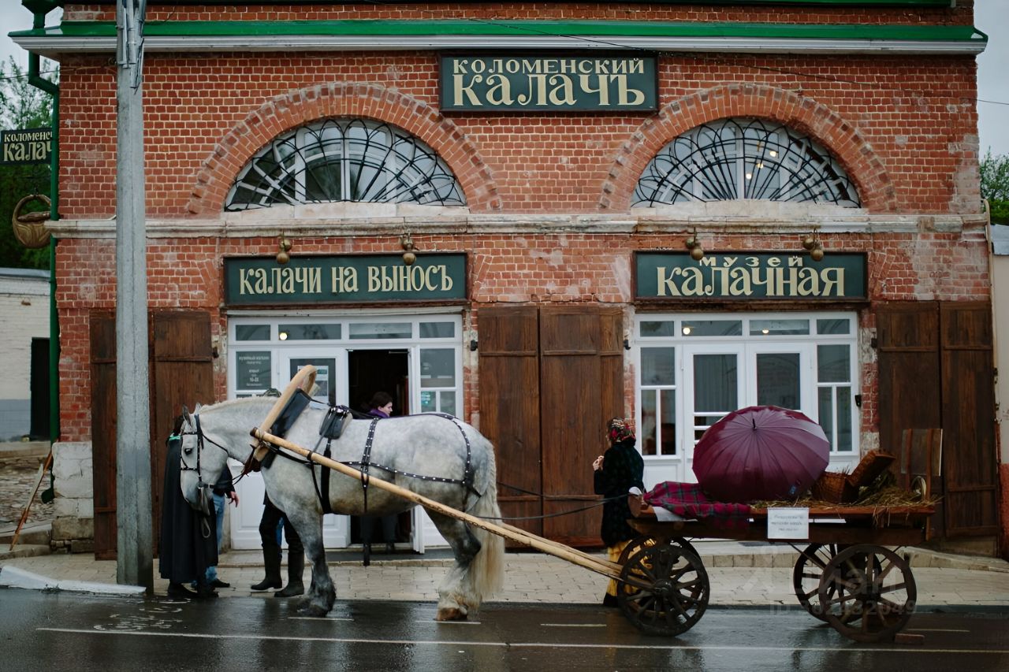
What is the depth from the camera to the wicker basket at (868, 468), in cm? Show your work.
Edge pixels: (852, 486), (886, 452)
Actual span across the view ≈ 36.0 cm
Span in the image = √((886 − 852)² + (486 − 452)²) = 48 px
Focal length ≈ 1160 px
Depth = focal length × actual span ÷ span in the image = 1160 × 36.0 ÷ 48 = 870.0 cm
